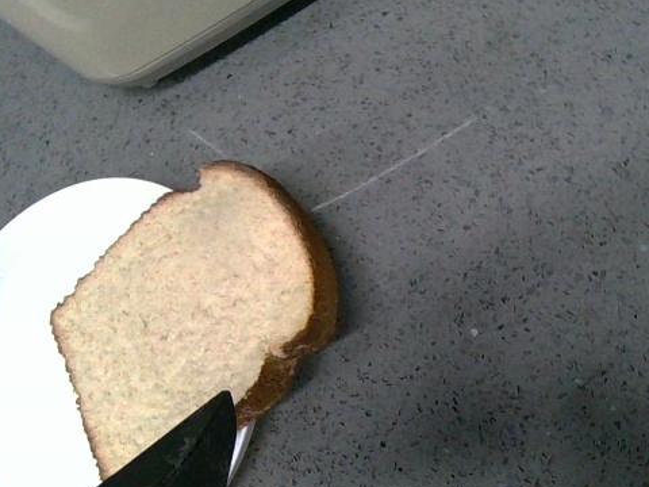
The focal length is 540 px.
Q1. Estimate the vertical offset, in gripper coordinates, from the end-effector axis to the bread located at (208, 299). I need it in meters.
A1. 0.039m down.

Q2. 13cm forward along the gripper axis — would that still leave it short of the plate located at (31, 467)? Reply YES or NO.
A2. NO.

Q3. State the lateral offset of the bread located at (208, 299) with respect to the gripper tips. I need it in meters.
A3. 0.082m left.

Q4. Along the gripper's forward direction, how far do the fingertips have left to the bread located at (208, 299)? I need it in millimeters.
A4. 101mm.

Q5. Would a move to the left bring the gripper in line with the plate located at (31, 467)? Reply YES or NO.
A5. YES.

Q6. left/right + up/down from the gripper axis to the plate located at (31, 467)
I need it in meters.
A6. 0.176m left / 0.124m down.

